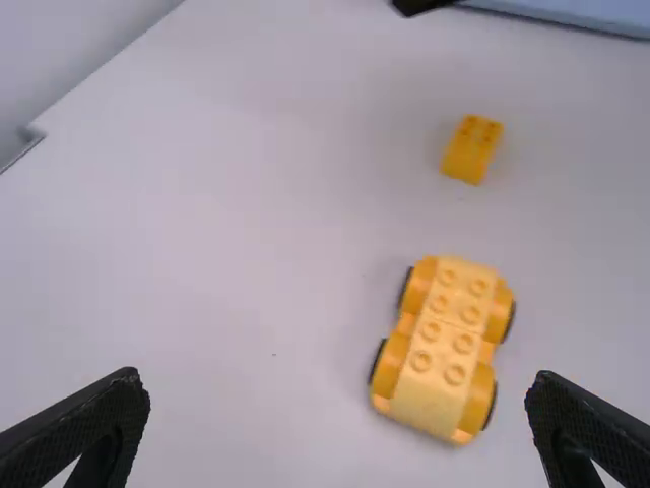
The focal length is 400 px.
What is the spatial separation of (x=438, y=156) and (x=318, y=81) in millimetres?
142

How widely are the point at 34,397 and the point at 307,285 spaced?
172 millimetres

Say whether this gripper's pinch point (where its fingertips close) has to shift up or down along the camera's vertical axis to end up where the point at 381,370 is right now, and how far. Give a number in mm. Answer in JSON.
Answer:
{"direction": "down", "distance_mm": 27}

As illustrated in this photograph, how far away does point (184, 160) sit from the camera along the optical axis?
327mm

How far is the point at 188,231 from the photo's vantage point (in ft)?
0.942

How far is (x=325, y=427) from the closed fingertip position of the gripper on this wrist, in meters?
0.132

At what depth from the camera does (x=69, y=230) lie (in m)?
0.294

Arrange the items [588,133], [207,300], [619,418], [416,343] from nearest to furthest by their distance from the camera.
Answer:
[619,418], [416,343], [207,300], [588,133]

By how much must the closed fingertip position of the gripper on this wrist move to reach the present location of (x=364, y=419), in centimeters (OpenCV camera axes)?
(1.6, 5.8, 11.8)

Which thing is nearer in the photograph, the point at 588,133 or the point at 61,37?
the point at 588,133

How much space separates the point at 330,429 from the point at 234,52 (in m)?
0.374

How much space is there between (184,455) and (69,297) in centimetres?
13.6

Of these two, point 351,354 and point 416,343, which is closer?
point 416,343

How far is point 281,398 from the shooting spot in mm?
221

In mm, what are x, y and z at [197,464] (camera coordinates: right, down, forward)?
(-71, 113, 205)

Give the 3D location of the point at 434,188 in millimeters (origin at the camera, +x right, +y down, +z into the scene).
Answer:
(75, -44, 295)

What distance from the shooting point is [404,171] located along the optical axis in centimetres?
30.6

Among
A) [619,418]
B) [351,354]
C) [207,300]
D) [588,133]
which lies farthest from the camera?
[588,133]

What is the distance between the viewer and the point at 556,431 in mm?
83

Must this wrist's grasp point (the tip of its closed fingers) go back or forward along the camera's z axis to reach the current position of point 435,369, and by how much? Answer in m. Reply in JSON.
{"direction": "forward", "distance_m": 0.091}

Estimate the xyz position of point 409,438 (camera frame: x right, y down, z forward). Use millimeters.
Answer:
(40, 100, 206)

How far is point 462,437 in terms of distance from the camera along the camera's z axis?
18.6 cm

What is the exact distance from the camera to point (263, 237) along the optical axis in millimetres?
280

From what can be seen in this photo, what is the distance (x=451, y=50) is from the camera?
388 mm

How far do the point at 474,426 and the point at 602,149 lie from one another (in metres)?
0.248

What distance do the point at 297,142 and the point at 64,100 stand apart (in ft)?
0.806
